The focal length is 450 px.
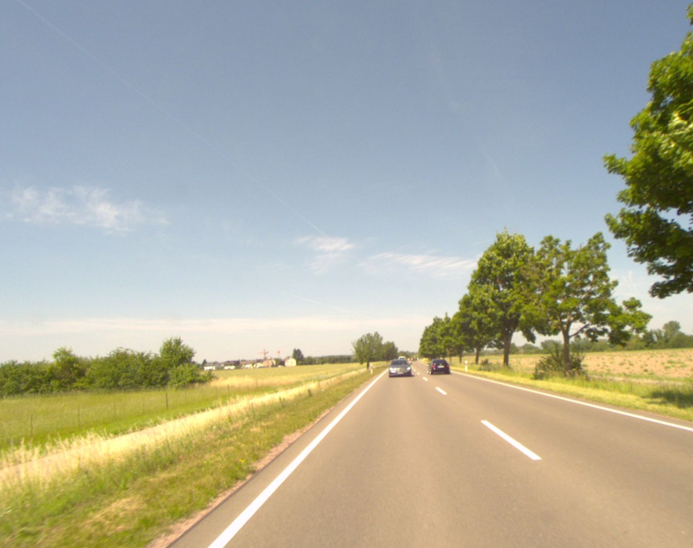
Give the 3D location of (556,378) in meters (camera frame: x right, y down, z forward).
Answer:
(11.37, 5.53, 22.47)

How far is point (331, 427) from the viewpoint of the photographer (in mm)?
10530

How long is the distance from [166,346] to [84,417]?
1238 inches

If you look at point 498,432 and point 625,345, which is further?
point 625,345

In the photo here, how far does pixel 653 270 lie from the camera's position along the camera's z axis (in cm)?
1246

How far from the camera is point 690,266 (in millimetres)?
11216

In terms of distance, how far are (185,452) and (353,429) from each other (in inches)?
143

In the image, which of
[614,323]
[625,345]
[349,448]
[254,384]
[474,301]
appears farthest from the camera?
[254,384]

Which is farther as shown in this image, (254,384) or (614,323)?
(254,384)

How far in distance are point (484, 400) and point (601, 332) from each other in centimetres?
1222

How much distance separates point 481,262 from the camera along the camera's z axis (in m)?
39.5

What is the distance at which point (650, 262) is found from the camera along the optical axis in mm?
10966

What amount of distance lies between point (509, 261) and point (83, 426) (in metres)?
31.5

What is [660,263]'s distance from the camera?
11.0 metres

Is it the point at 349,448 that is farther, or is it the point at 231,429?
the point at 231,429

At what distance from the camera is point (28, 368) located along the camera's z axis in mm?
50845

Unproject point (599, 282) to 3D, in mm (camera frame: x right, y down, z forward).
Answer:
(15085, 448, 25556)

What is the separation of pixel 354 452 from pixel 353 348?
71.1 m

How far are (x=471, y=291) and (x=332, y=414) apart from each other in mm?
28062

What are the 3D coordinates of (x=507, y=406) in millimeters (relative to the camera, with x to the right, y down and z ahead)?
(5198, 4166, 13380)

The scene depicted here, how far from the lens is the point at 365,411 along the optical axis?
13.6 meters

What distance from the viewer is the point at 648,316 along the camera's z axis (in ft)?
73.5

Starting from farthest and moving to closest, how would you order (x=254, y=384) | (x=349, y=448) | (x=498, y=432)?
(x=254, y=384) → (x=498, y=432) → (x=349, y=448)
